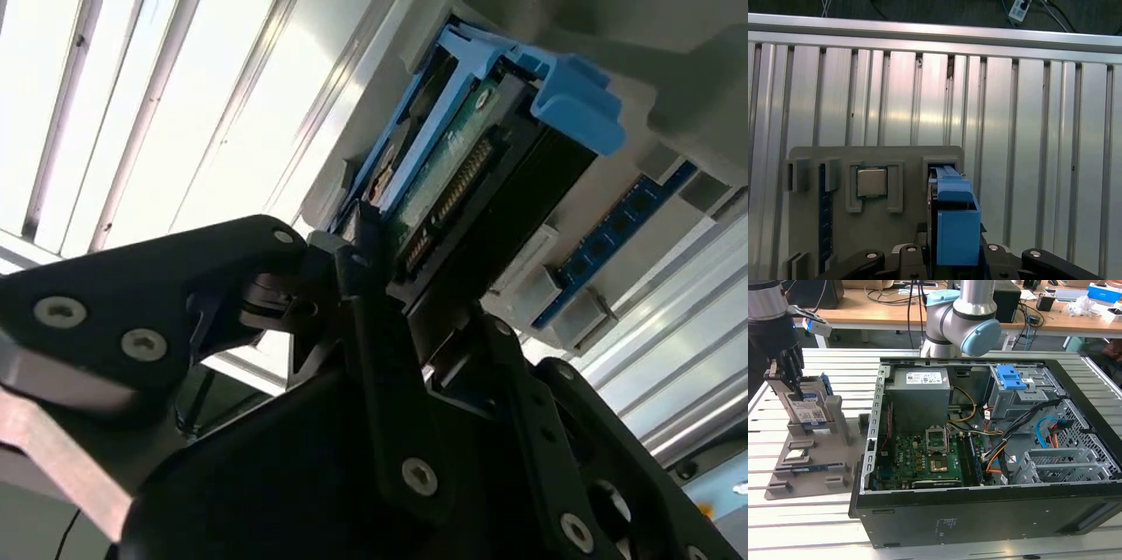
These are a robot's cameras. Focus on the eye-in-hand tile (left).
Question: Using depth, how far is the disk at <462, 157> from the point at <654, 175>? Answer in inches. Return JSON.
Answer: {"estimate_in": 7}

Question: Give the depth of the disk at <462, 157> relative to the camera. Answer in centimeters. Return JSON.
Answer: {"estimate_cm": 11}

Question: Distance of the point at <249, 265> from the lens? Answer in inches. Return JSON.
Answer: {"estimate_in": 4}

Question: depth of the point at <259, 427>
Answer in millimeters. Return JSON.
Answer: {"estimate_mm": 69}

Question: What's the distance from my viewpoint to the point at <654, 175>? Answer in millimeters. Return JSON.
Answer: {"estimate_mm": 248}

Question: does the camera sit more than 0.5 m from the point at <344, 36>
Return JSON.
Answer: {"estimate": false}

